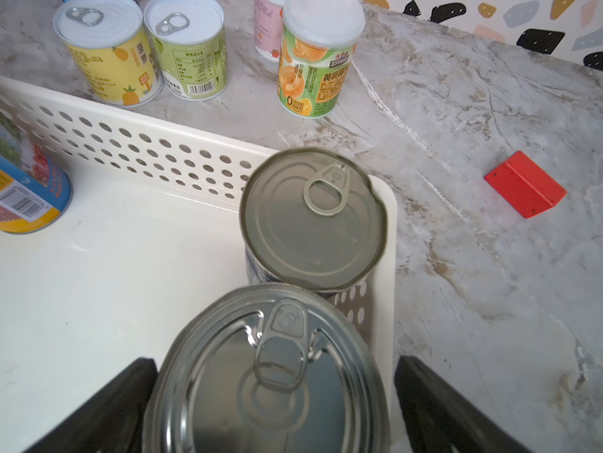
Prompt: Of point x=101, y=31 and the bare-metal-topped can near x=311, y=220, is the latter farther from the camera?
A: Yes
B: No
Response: B

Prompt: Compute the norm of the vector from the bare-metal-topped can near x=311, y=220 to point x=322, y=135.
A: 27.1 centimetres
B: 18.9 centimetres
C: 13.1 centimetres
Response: B

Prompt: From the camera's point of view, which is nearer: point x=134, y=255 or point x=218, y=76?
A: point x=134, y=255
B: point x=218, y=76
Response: A

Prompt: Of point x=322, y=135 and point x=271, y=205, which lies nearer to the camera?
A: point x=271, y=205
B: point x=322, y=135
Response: A

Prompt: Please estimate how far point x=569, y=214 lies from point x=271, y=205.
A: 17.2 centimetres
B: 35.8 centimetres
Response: B

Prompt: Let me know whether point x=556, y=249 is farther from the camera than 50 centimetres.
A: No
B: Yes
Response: A

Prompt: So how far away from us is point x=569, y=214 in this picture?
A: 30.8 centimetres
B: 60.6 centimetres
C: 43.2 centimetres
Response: A

